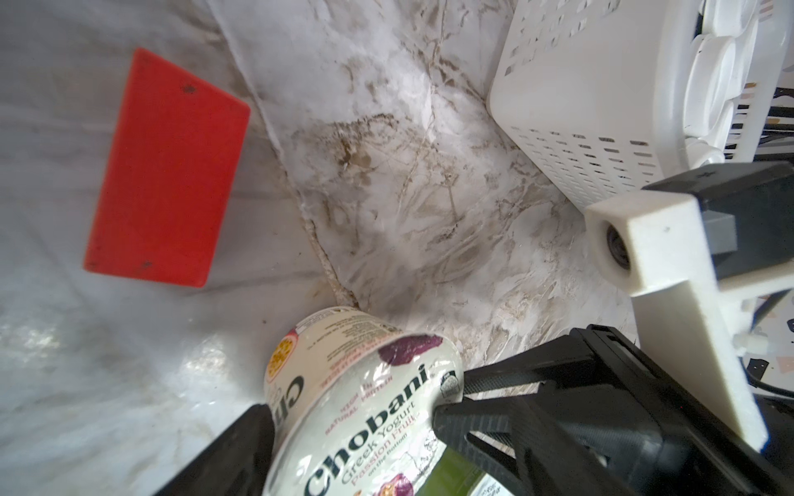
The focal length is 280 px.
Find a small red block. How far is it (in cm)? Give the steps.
Location: (168, 172)
Edge pixels: (143, 279), (194, 75)
Size in pixels = √((194 − 143)² + (279 − 75)²) = 210 px
Physical size ≈ 5.5 cm
Depth = focal length × physical size ÷ size in pixels = 280 × 5.5 ÷ 210 = 7.3 cm
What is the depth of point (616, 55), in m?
0.104
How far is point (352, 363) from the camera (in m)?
0.092
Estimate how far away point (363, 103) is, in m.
0.138
